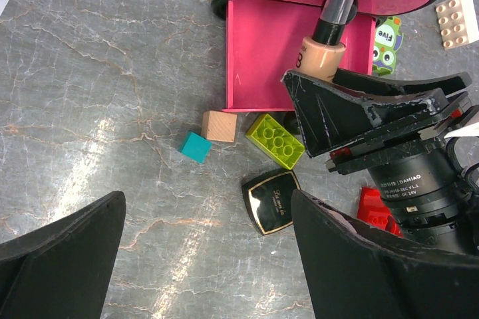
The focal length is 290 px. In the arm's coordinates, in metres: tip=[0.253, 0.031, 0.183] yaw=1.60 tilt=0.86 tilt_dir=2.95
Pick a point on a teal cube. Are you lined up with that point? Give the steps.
Teal cube: pixel (195, 147)
Spot straight below the gripper: (169, 169)
Gap right in the image ~ 0.025 m
Gap up in the image ~ 0.024 m
Image right, in the arm's axes = (cos(yaw), sin(yaw)) = (cos(1.60), sin(1.60)) = (-0.029, 1.000)
Image up, in the arm's axes = (-sin(yaw), cos(yaw)) = (-1.000, -0.029)
Move = gap right * image right + gap up * image up = 0.025 * (-0.029, 1.000) + 0.024 * (-1.000, -0.029) = (-0.025, 0.024) m
Goal = tip + move = (0.253, 0.031) + (-0.025, 0.024) = (0.228, 0.055) m
Length of the move = sqrt((-0.025)**2 + 0.024**2) = 0.035 m
Lined up (within 0.02 m)? 0.035 >= 0.02, so no
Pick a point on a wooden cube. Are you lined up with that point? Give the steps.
Wooden cube: pixel (219, 121)
Spot straight below the gripper: (169, 169)
Gap right in the image ~ 0.049 m
Gap up in the image ~ 0.052 m
Image right, in the arm's axes = (cos(yaw), sin(yaw)) = (cos(1.60), sin(1.60)) = (-0.029, 1.000)
Image up, in the arm's axes = (-sin(yaw), cos(yaw)) = (-1.000, -0.029)
Move = gap right * image right + gap up * image up = 0.049 * (-0.029, 1.000) + 0.052 * (-1.000, -0.029) = (-0.053, 0.047) m
Goal = tip + move = (0.253, 0.031) + (-0.053, 0.047) = (0.200, 0.078) m
Length of the move = sqrt((-0.053)**2 + 0.047**2) = 0.071 m
Lined up (within 0.02 m)? 0.071 >= 0.02, so no
